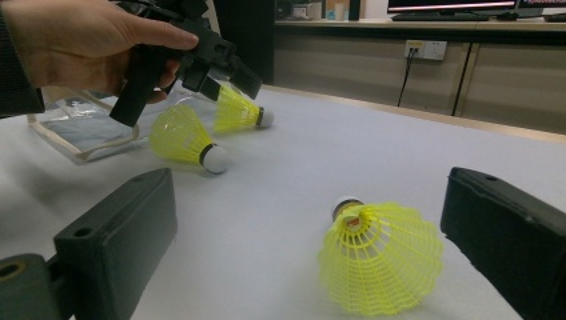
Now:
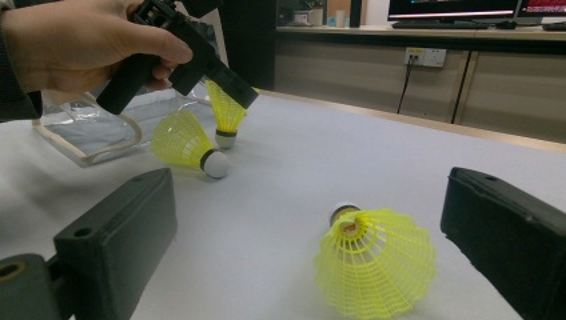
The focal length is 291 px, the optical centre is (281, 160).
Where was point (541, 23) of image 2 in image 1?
[542, 14]
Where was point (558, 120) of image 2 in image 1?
[560, 112]
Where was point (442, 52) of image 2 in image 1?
[442, 45]
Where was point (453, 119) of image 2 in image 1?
[453, 111]
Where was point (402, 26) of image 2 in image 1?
[402, 18]
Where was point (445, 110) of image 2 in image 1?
[445, 102]
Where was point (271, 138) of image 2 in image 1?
[271, 132]
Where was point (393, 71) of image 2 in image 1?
[393, 64]
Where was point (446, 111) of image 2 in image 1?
[446, 104]
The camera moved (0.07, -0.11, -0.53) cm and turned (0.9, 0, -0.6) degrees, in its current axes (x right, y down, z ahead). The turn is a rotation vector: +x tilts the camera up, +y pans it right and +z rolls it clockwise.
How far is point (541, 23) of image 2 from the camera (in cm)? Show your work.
Same point in image 1: (542, 14)
Lens distortion: small
With the camera's turn undone = (542, 14) rotated by (-0.9, 0, 0.6) degrees = (541, 22)
Disparity in y = 22 − 23 = -1 px, too small to triangulate
Depth ≈ 126.8 cm
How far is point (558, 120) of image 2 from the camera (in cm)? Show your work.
Same point in image 1: (560, 112)
Lens distortion: small
With the camera's turn undone = (560, 112) rotated by (-0.9, 0, 0.6) degrees = (560, 120)
Disparity in x = 560 − 558 = 2 px, too small to triangulate
Depth ≈ 114.6 cm
